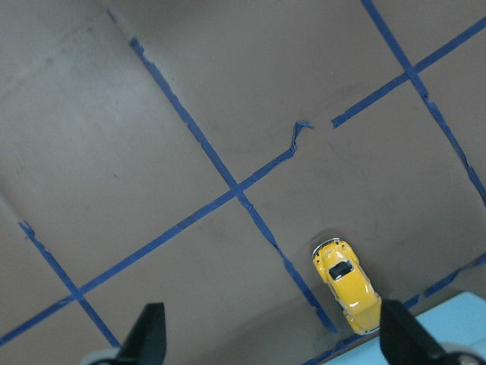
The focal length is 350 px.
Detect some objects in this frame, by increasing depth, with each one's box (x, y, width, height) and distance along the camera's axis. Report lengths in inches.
1. yellow toy car: [313, 238, 68, 97]; 15.8 in
2. blue tape: [424, 253, 62, 44]; 16.9 in
3. blue tape: [403, 294, 18, 15]; 17.2 in
4. blue tape: [303, 335, 63, 30]; 17.5 in
5. blue tape: [0, 294, 74, 53]; 17.5 in

